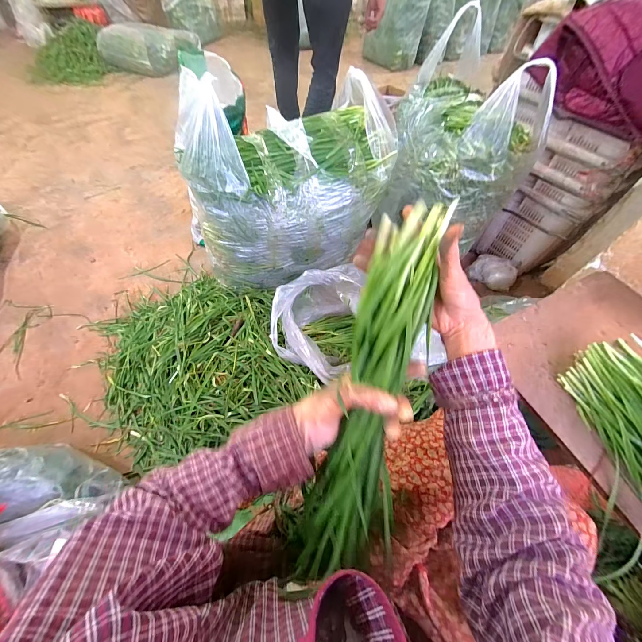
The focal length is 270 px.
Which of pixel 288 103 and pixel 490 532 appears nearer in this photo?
pixel 490 532

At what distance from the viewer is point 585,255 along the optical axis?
1.036m

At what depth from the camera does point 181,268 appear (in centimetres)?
120.6

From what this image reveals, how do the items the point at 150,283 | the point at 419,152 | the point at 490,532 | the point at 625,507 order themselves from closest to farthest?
the point at 490,532 → the point at 625,507 → the point at 419,152 → the point at 150,283

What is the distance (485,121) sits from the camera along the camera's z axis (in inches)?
28.65

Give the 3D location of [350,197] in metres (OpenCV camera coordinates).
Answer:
(0.085, -0.351, 0.777)

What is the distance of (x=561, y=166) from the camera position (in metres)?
0.904

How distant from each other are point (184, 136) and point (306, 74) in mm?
1126

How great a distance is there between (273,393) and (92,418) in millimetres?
590

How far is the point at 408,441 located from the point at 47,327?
130.6 cm

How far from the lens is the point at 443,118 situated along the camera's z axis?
0.858m

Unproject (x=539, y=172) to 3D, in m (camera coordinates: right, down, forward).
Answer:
(0.767, -0.523, 0.963)

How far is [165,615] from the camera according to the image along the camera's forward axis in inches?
7.18

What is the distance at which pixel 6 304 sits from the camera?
1.082 metres

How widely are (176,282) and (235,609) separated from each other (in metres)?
1.136

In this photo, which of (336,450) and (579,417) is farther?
(579,417)

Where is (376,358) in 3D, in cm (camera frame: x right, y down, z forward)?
(6.0, 4.1, 29.8)

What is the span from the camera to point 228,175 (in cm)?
61.5

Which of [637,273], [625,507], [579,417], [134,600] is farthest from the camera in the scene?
[637,273]

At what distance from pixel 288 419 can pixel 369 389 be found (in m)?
0.100

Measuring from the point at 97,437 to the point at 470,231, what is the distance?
4.545ft

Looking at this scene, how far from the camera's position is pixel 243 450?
306mm

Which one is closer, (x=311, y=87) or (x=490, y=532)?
(x=490, y=532)
